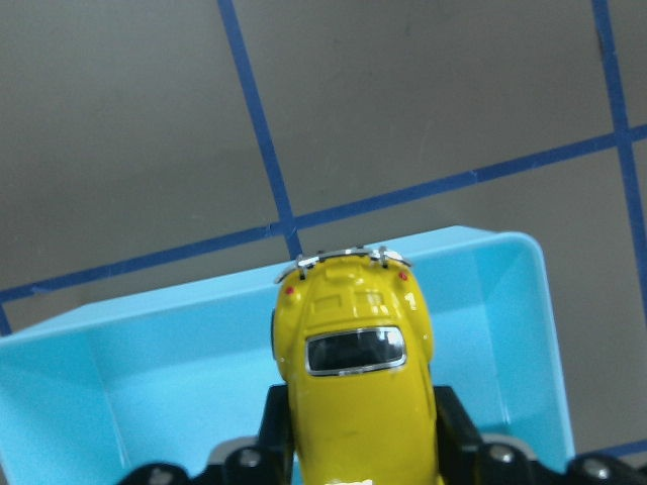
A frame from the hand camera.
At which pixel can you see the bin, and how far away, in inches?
<131, 349>, 14.3 inches
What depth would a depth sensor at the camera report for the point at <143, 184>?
about 13.5 inches
